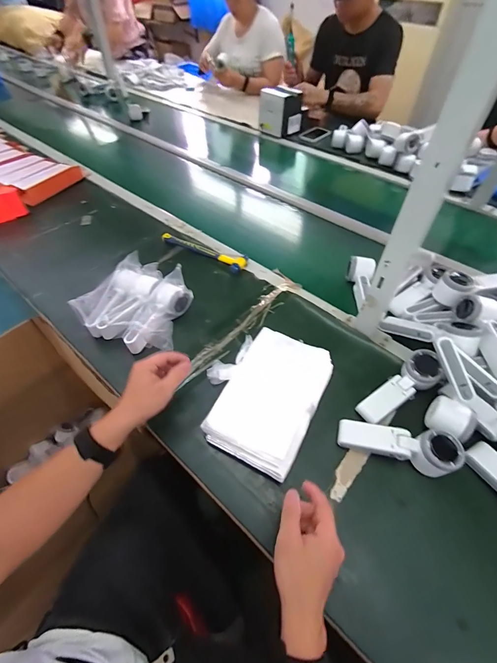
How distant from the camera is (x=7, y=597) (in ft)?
1.97

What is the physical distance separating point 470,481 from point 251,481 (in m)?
0.32

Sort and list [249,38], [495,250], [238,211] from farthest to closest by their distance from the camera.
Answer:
1. [238,211]
2. [249,38]
3. [495,250]

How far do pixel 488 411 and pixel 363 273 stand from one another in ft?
1.15

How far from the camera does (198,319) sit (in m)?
0.67

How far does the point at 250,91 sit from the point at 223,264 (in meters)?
1.43

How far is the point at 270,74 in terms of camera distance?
1.61m

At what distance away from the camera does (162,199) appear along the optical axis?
1632 millimetres

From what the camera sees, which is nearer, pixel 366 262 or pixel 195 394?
pixel 195 394

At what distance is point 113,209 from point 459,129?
35.30 inches

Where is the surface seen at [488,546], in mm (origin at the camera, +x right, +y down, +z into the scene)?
(328, 294, 423)

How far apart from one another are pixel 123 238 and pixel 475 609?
38.72 inches

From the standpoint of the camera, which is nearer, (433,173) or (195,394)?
(433,173)

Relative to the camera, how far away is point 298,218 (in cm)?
228.8

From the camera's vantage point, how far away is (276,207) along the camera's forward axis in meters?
2.29

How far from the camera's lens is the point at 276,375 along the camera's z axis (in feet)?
1.75

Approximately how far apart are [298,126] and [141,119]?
0.73m

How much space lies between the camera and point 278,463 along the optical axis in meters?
0.44

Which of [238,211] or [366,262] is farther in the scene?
[238,211]

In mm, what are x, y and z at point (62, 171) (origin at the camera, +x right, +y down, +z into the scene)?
(-591, -508, 981)

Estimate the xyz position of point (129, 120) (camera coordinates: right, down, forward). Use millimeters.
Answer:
(-547, -964, 1417)

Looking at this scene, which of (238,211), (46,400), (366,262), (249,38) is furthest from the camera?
(238,211)

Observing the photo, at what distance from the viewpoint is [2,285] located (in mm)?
1684
